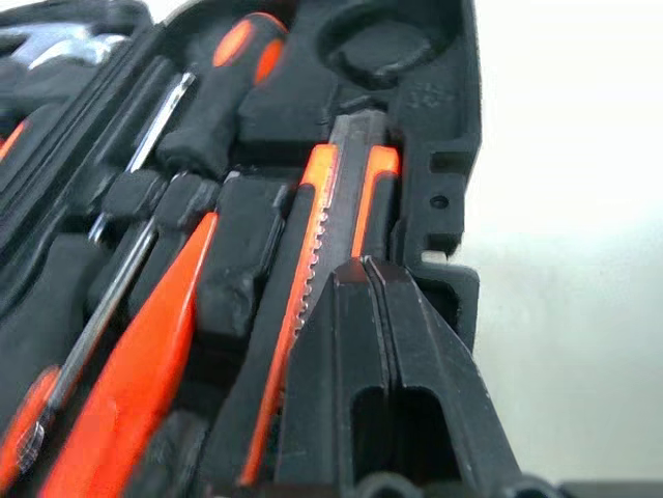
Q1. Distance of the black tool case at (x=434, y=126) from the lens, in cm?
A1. 12.2

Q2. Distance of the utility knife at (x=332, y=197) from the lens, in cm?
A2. 11.3

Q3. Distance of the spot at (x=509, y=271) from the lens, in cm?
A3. 11.7

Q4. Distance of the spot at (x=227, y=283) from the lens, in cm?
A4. 10.4

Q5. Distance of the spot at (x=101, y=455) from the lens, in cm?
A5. 8.5

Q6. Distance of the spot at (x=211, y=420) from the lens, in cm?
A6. 9.0

